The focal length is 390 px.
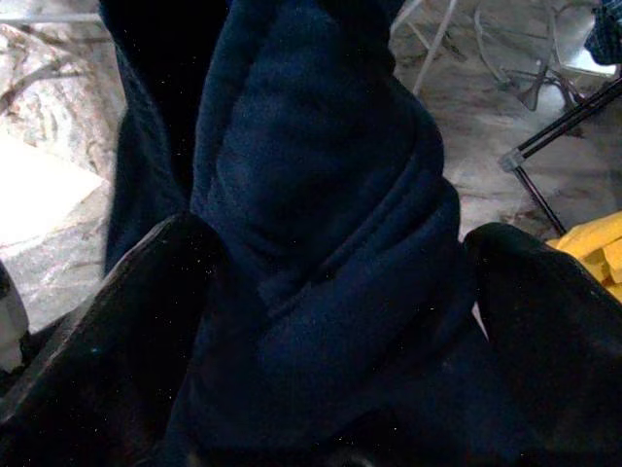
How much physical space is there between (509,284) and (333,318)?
1.48 inches

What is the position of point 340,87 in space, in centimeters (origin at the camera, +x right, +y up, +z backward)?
(0.6, 3.0, -8.3)

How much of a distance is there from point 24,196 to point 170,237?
0.918 meters

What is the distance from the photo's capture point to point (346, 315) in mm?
85

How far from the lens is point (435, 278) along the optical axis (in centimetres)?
9.1

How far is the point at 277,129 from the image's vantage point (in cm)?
8.4

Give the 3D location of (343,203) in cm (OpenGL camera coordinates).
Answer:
(0.8, 0.6, -9.1)

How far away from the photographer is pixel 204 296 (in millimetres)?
88

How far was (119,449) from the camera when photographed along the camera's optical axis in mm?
60

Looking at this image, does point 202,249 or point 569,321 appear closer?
point 569,321

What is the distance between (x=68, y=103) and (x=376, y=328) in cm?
104.0

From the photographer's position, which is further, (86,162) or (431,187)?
(86,162)

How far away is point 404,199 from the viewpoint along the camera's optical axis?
0.090 metres

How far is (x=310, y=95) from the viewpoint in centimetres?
8.2

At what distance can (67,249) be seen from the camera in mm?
782

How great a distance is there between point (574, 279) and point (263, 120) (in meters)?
0.067

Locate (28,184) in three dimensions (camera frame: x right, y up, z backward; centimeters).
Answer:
(-58.5, 9.3, -82.0)

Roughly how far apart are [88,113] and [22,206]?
0.254 metres

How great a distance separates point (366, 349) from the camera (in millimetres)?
88

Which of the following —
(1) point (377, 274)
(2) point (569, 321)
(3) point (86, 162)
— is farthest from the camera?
(3) point (86, 162)

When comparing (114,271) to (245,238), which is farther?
(245,238)

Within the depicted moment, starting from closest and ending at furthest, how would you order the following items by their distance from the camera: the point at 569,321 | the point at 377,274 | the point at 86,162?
the point at 569,321 → the point at 377,274 → the point at 86,162
